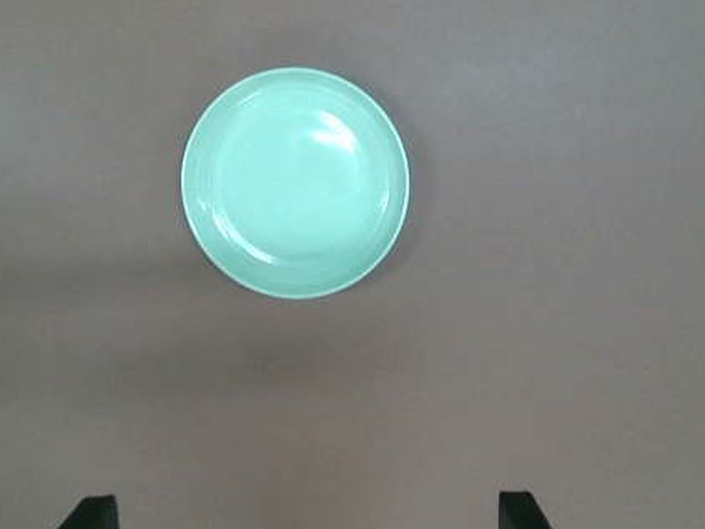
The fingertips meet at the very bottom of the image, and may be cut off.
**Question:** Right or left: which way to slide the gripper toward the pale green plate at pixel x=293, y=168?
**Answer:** left

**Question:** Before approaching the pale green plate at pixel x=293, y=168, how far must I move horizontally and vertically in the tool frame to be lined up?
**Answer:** 1.5 in left and 4.0 in up

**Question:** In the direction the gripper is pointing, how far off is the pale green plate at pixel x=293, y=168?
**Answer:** approximately 16.8 in

